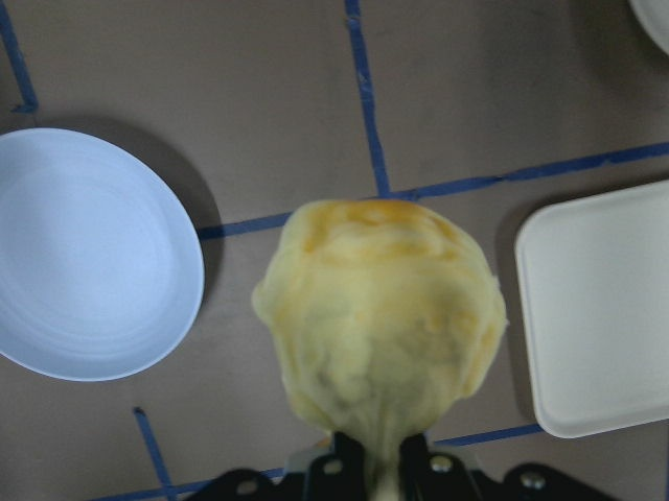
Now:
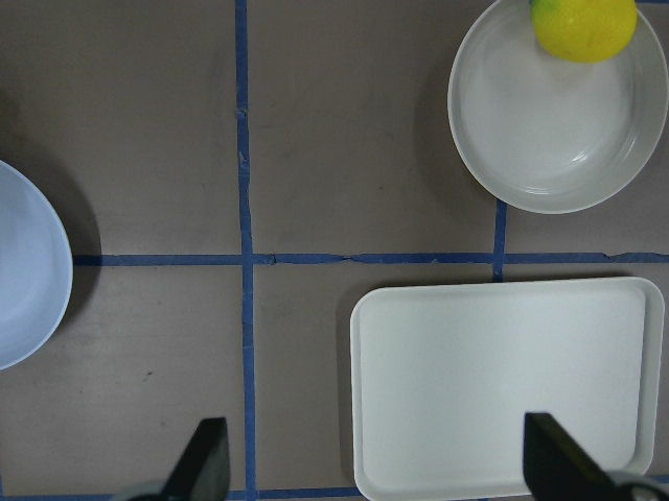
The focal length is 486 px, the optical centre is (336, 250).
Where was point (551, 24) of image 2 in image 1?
out of view
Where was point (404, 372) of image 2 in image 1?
[580, 296]
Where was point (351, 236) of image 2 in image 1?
[504, 150]
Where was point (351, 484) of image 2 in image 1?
[531, 422]
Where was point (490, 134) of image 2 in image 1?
out of view
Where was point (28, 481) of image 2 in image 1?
[193, 469]
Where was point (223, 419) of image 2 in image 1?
on the gripper
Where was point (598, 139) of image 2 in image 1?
out of view
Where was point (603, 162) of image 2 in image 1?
out of view
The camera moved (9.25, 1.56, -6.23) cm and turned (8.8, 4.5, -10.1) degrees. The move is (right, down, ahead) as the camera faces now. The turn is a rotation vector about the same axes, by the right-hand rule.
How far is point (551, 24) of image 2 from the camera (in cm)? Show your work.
Match in image 1: out of view, so can't triangulate
Depth ≈ 39.3 cm
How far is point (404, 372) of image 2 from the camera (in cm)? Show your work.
Match in image 1: (580, 296)
Lens distortion: small
Without the rotation = (580, 296) rotated by (-8.8, -4.5, 10.1) degrees = (523, 409)
Parallax in x = 523 - 404 = 119 px
Pixels from centre = 523 - 336 = 187 px
Depth = (focal length · move right - pixels from centre · move ahead) / parallax = (486 · 9.25 - 187 · (-6.23)) / 119 = (4495.5 - (-1165.01)) / 119 = 5660.51 / 119 = 47.6 cm
